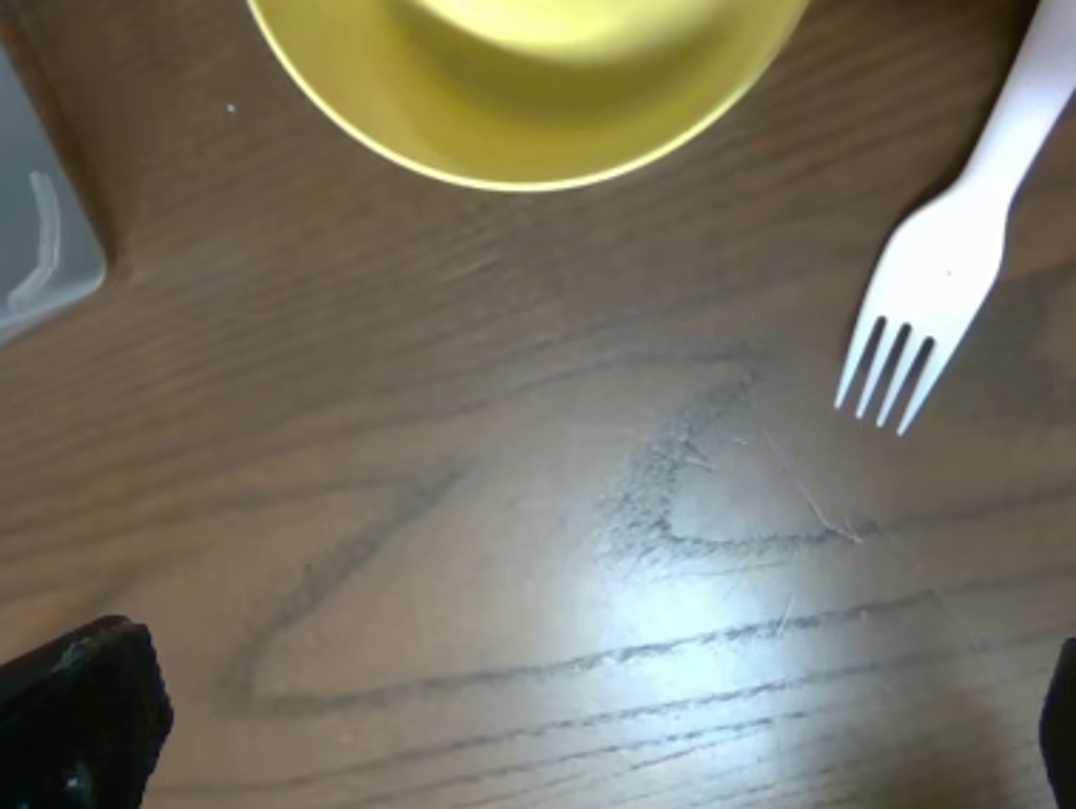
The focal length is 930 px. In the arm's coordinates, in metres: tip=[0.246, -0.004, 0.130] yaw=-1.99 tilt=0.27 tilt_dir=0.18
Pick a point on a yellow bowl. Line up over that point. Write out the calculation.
Yellow bowl: pixel (536, 1)
Going straight down, the gripper lands at: (679, 387)
Error right in the image ~ -0.035 m
Error up in the image ~ 0.093 m
Image right, in the arm's axes = (cos(yaw), sin(yaw)) = (cos(-1.99), sin(-1.99)) = (-0.407, -0.913)
Image up, in the arm's axes = (-sin(yaw), cos(yaw)) = (0.913, -0.407)
Move = error right * image right + error up * image up = -0.035 * (-0.407, -0.913) + 0.093 * (0.913, -0.407) = (0.099, -0.006) m
New position = tip + move = (0.246, -0.004) + (0.099, -0.006) = (0.345, -0.010) m
Distance to move = sqrt(0.099**2 + (-0.006)**2) = 0.099 m
Already lined up (within 0.02 m)? 0.099 >= 0.02, so no
